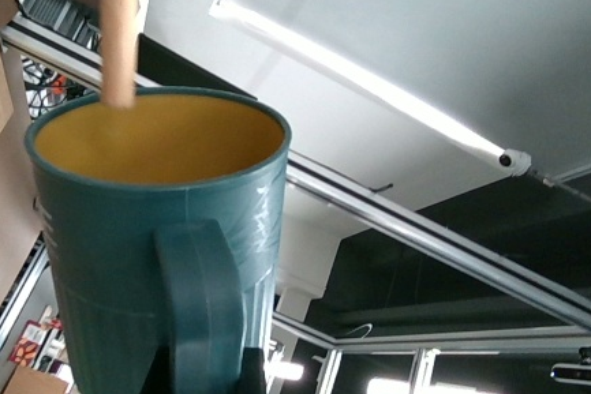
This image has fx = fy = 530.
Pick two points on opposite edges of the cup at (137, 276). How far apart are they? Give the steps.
Real span ≈ 6.7 cm
Opposite edges: (52, 268), (273, 291)
Span in pixels = √((273 - 52)² + (291 - 268)²) = 222 px
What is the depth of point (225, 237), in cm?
14.1
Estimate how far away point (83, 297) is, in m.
0.150
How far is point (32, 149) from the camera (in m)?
0.142
